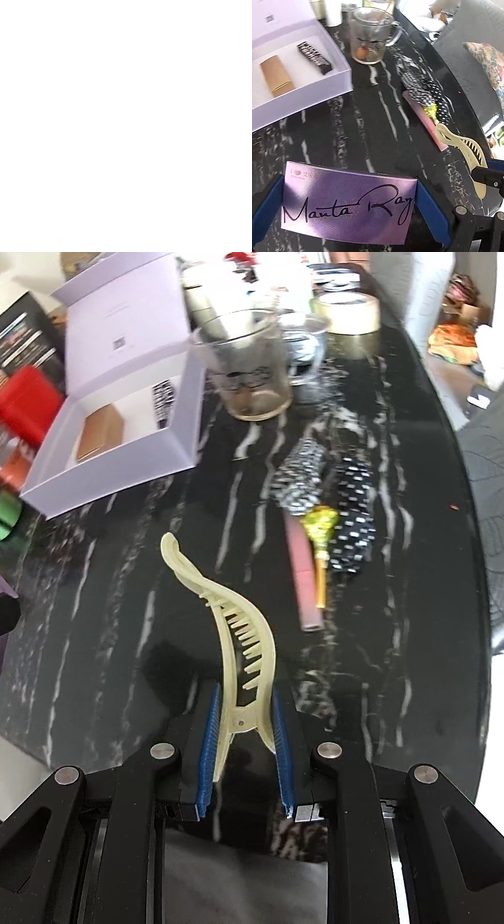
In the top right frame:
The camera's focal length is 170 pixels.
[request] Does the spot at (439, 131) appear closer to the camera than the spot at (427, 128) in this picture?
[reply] Yes.
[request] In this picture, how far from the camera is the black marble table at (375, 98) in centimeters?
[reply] 31.2
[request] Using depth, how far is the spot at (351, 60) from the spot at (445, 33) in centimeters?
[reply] 43.0
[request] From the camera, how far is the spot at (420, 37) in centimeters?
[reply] 43.2
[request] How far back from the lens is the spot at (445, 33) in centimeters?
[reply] 53.1
